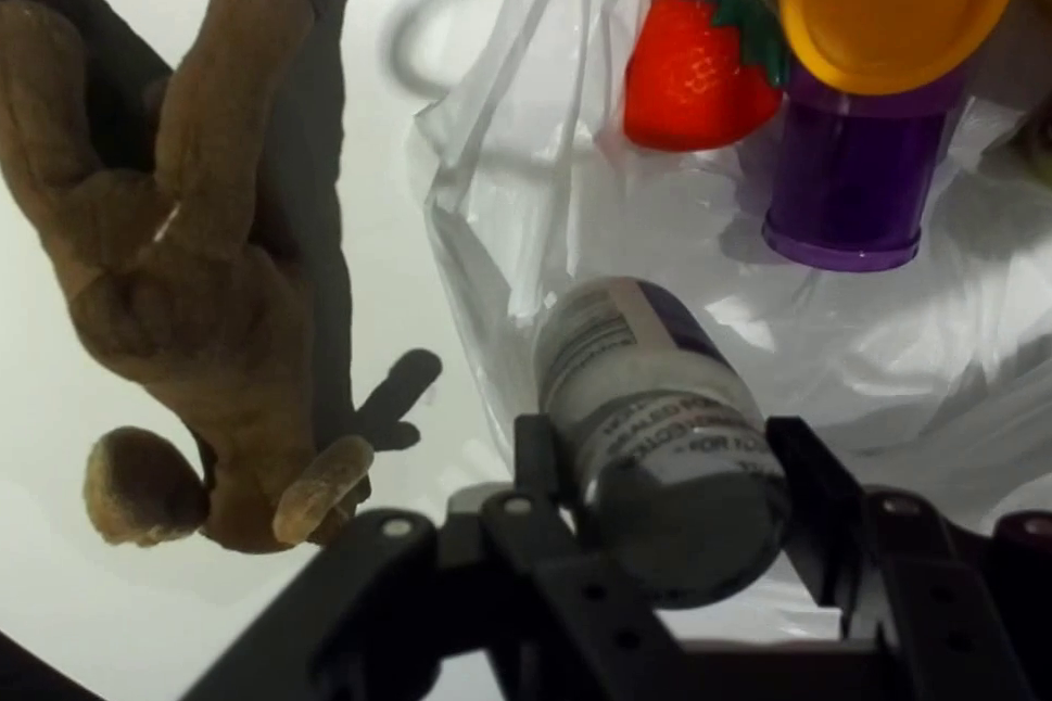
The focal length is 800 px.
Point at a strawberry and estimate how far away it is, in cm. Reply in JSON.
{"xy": [693, 74], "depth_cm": 21.1}
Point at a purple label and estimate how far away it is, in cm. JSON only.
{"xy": [676, 319], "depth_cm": 18.0}
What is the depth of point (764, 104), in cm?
21.6
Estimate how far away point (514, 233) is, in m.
0.22
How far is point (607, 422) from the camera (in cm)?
15.0
